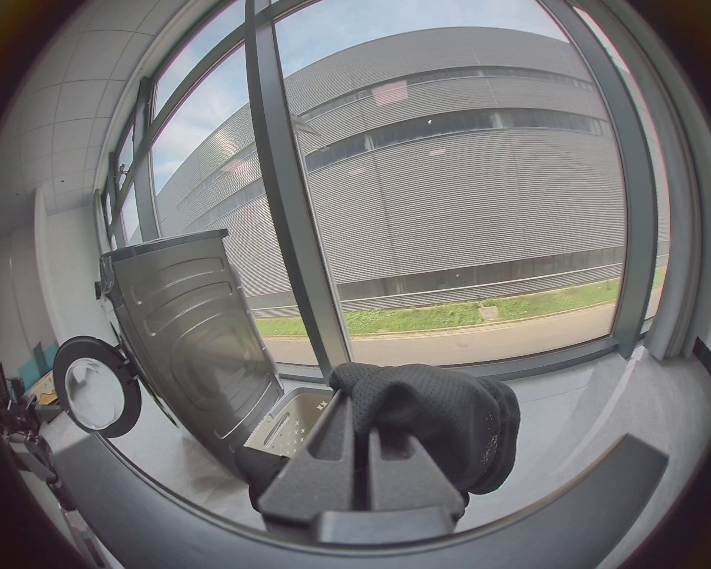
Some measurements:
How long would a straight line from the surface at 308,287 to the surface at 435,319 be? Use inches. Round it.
approx. 20in

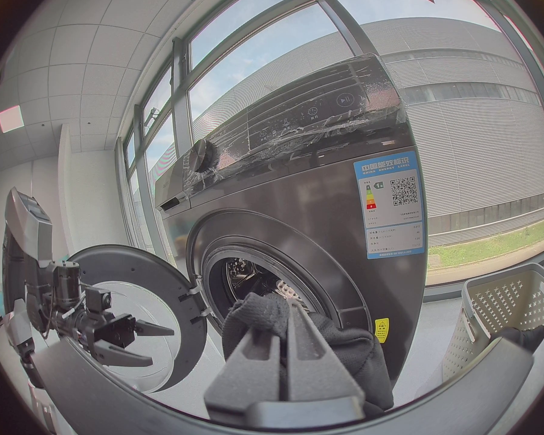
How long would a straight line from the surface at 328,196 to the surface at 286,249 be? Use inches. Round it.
approx. 4in

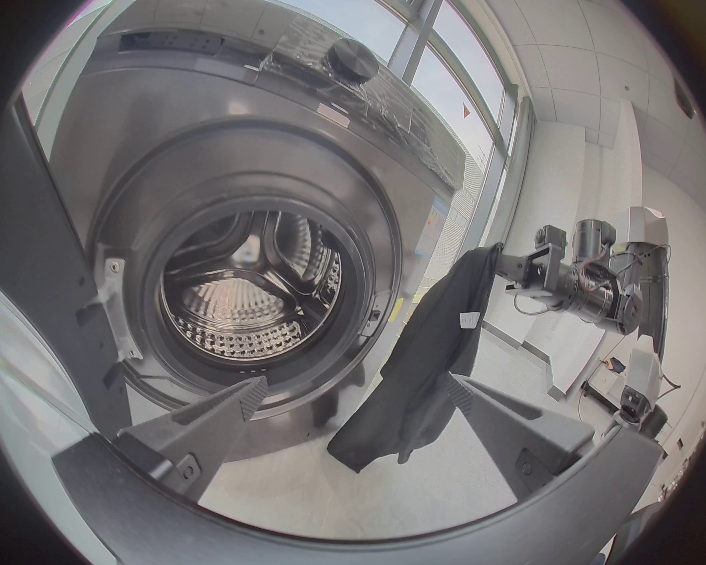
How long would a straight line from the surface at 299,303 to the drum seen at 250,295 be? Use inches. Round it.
approx. 6in

